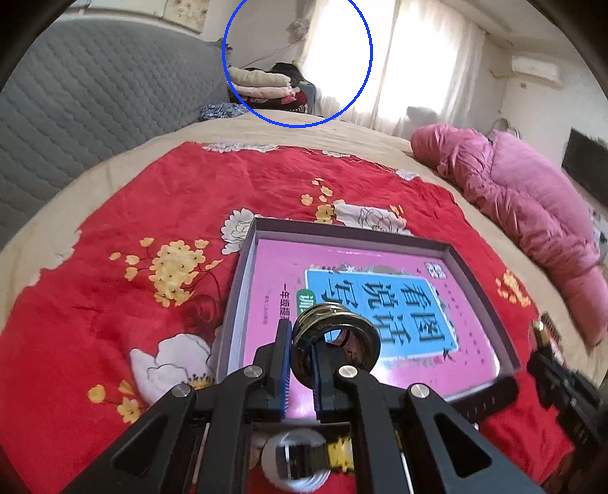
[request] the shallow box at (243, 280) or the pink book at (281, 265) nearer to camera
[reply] Of the two, the shallow box at (243, 280) and the pink book at (281, 265), the one nearest the camera is the shallow box.
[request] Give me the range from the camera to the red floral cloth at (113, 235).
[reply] The distance from the camera to the red floral cloth at (113, 235) comes out to 23.6 cm.
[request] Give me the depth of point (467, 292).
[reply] From the viewpoint of this photo, point (467, 292) is 27.1 cm away.
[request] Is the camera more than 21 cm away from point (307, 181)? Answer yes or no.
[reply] Yes
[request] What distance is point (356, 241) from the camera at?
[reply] The camera depth at point (356, 241) is 31.1 cm.
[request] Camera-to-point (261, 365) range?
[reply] The z-distance from the camera to point (261, 365) is 8.4 cm.
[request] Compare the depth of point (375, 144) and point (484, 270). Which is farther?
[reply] Of the pair point (375, 144) and point (484, 270), the one farther out is point (375, 144).
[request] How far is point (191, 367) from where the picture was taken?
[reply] Judging by eye, point (191, 367) is 15.8 cm from the camera.
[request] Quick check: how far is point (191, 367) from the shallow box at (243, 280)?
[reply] The segment joining point (191, 367) and the shallow box at (243, 280) has a length of 9.8 cm.
